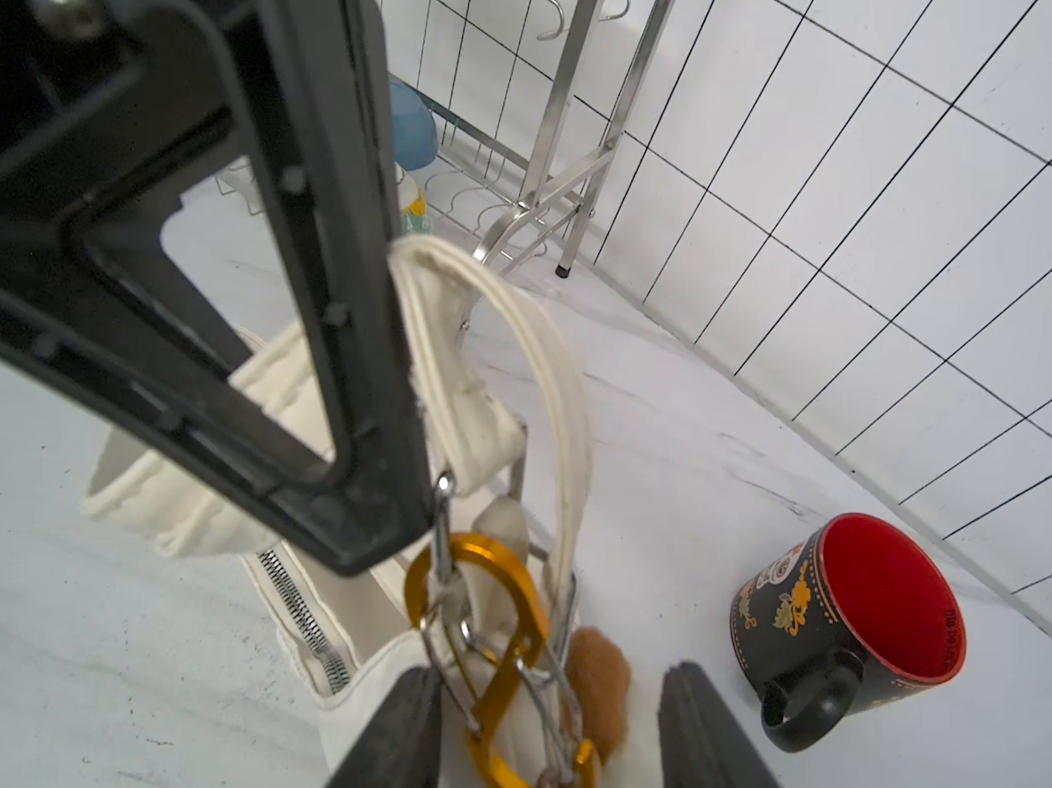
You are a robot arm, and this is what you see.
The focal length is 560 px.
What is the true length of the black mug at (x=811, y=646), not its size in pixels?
5.8 in
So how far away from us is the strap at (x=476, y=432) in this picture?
3.4 in
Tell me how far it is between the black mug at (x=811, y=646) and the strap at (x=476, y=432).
14.2 in
